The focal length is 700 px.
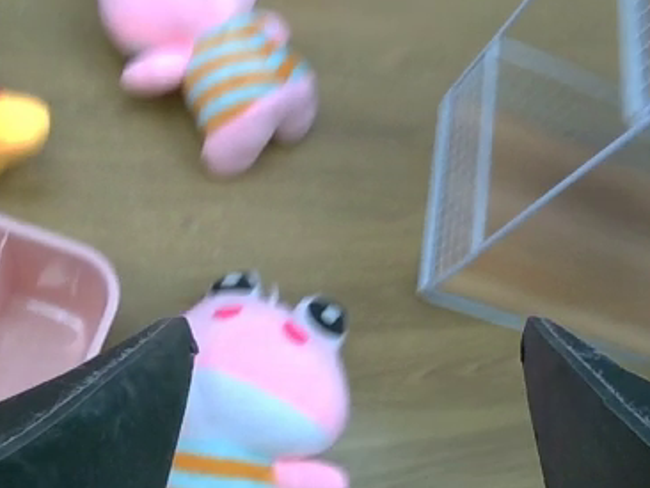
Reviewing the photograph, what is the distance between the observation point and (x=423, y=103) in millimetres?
610

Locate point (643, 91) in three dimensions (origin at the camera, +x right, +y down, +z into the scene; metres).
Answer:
(0.159, -0.076, 0.335)

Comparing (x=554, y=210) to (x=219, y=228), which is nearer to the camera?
(x=219, y=228)

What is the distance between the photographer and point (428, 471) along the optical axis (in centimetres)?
47.7

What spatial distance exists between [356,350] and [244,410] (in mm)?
142

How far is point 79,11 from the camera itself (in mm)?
530

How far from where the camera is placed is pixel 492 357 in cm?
53.2

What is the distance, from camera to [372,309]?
51.3 cm

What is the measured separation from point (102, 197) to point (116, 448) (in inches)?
15.34

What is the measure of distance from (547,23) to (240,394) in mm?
542

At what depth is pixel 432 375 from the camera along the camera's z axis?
0.507 metres

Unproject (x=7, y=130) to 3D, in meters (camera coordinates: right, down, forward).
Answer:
(-0.179, -0.064, 0.408)

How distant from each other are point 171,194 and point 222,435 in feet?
0.629

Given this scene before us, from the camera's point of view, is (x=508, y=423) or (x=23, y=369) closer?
(x=23, y=369)

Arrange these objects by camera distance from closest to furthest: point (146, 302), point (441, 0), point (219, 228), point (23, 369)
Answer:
1. point (23, 369)
2. point (146, 302)
3. point (219, 228)
4. point (441, 0)

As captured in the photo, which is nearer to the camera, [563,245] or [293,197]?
[293,197]

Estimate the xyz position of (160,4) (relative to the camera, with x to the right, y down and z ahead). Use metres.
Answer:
(-0.109, -0.161, 0.475)

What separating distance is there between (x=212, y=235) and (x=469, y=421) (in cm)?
23.0

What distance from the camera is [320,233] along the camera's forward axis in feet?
1.718

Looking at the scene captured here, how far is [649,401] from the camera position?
92mm

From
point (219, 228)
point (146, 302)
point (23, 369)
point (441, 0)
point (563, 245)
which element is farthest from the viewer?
point (441, 0)

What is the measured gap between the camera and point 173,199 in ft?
1.626
